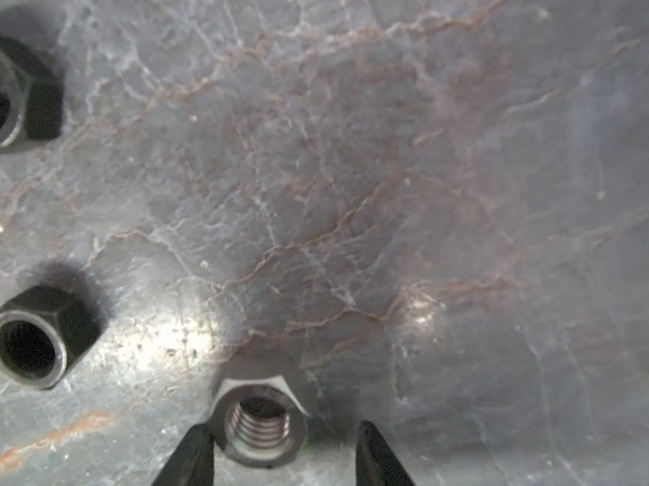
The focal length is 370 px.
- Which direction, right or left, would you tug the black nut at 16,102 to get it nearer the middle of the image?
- right
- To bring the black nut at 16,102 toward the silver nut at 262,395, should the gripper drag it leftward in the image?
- no
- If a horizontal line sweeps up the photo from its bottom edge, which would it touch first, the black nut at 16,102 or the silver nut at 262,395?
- the silver nut
